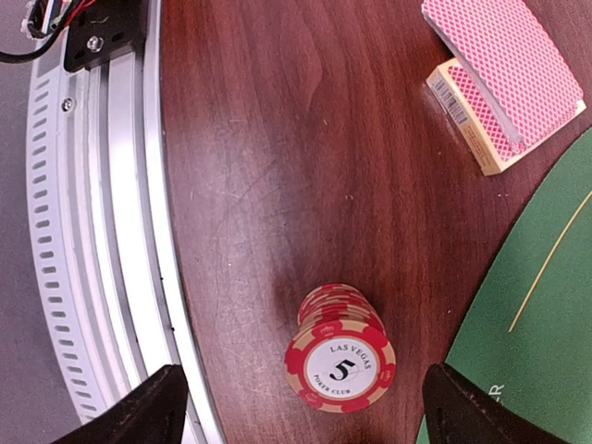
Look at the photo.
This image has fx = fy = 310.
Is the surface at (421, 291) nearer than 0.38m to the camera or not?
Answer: yes
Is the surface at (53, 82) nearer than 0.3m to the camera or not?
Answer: yes
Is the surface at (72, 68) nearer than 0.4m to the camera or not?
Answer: yes
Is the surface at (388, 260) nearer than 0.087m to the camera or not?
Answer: no
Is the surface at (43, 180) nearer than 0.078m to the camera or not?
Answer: no
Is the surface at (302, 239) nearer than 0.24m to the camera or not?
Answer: yes
